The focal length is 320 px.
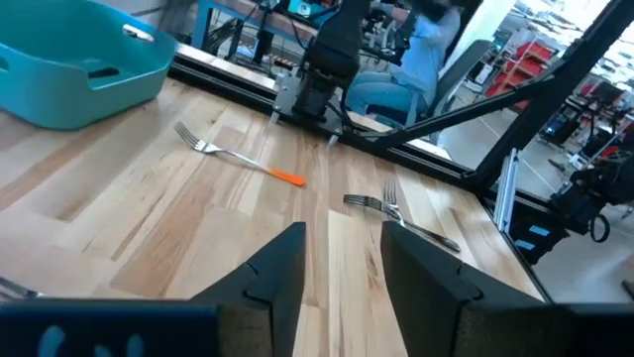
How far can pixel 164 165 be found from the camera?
0.350 m

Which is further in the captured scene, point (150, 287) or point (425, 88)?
point (425, 88)

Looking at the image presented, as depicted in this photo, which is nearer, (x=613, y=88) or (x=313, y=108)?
(x=313, y=108)

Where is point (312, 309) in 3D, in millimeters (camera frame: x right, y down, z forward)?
(-6, 111, 277)

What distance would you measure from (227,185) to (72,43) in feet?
0.975

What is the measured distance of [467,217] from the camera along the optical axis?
538 millimetres

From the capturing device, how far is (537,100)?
1.743ft

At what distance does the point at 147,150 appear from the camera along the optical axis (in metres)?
0.358

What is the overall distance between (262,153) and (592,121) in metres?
4.807

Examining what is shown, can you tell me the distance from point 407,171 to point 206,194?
1.265 ft

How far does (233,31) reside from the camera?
217.4 centimetres

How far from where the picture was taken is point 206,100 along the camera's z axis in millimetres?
508

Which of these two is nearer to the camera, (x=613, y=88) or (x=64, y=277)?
(x=64, y=277)

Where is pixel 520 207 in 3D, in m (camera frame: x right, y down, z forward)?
(0.403, 0.052, 0.636)

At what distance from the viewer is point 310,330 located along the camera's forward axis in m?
0.261

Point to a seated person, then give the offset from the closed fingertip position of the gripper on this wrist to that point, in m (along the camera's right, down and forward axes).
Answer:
(416, 50), offset (0.505, -0.713, 1.579)

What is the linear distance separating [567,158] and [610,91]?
2.789 ft

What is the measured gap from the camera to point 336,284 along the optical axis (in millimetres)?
310
